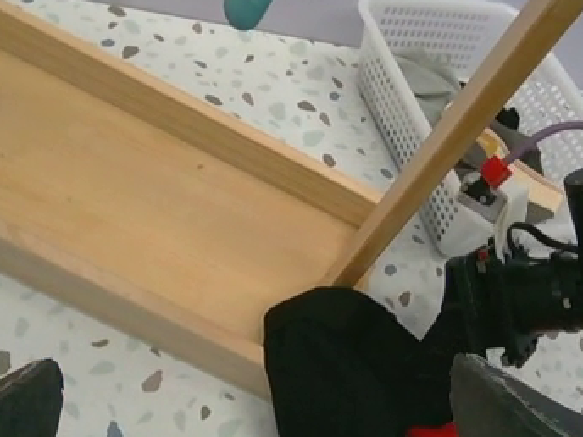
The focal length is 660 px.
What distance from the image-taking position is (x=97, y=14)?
765mm

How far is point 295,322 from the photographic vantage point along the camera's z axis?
0.529 meters

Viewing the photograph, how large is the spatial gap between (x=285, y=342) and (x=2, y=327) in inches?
8.84

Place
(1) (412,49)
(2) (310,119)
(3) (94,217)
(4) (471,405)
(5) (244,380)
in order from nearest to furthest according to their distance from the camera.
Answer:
(4) (471,405)
(5) (244,380)
(3) (94,217)
(2) (310,119)
(1) (412,49)

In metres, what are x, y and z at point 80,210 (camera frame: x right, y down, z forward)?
(-0.191, -0.006, 0.599)

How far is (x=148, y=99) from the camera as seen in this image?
66.4 centimetres

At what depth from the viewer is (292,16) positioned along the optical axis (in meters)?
0.838

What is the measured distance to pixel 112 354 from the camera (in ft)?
1.754

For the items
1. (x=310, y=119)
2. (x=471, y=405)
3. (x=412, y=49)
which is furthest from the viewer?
(x=412, y=49)

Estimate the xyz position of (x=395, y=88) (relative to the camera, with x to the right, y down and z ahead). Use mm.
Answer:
(109, -135, 703)

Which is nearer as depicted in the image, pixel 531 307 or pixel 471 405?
pixel 471 405

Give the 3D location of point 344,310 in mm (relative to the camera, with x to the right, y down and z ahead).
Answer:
(44, 77, 547)

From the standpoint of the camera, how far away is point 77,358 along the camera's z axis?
0.523 m

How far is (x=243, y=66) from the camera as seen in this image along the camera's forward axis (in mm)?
795

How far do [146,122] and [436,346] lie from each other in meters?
0.367

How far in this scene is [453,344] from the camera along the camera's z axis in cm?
52.3

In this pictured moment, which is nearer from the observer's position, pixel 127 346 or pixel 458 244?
pixel 127 346

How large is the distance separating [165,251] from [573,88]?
54.0 cm

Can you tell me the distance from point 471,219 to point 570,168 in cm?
25.8

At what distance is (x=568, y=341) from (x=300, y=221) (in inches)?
12.75

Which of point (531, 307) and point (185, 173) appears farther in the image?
point (185, 173)

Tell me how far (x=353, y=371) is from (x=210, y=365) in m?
0.117

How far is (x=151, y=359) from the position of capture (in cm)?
54.2
